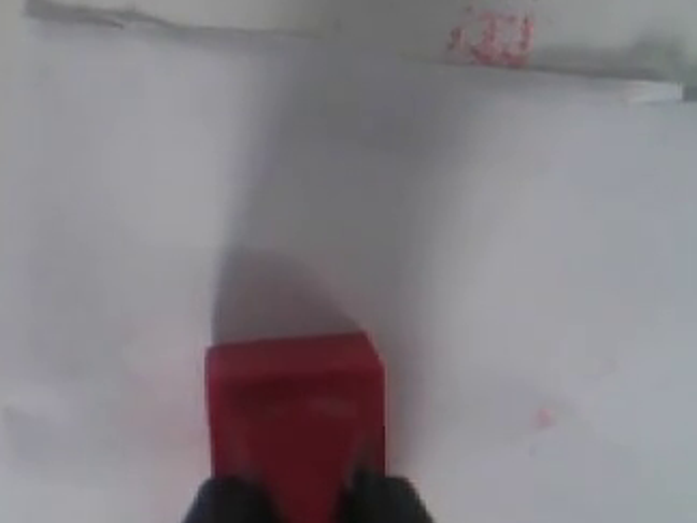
[request] Next, the distance between the surface at column 181, row 235 and the white paper at column 584, row 345. (in cm)
[reply] 5.4
[request] depth from camera for the white paper at column 584, row 345
(in cm)
[reply] 13.9
[request] Estimate the distance from the camera to the red stamp at column 295, row 403. (in cm)
[reply] 12.1
[request] Depth estimate for the surface at column 188, row 304, please. (in cm)
[reply] 13.0
[request] At what distance from the camera does the surface at column 506, row 1 appear in cm?
[reply] 12.9
[request] Roughly how far is the surface at column 26, row 267 from the red stamp at column 295, row 403 in the actual scene in cm?
[reply] 3.7
[request] How far is the surface at column 480, row 255 from where the picture was taken in cm?
[reply] 13.5
[request] what is distance of the surface at column 26, row 267 to the camera
(in cm)
[reply] 12.6
